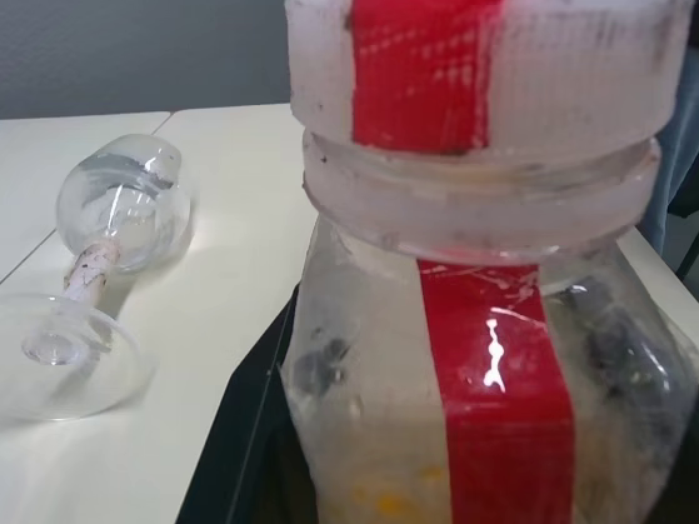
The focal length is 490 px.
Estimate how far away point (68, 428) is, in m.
0.212
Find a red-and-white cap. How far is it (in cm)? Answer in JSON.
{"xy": [532, 61], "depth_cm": 5.5}
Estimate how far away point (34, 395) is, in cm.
21.3
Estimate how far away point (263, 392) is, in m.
0.063
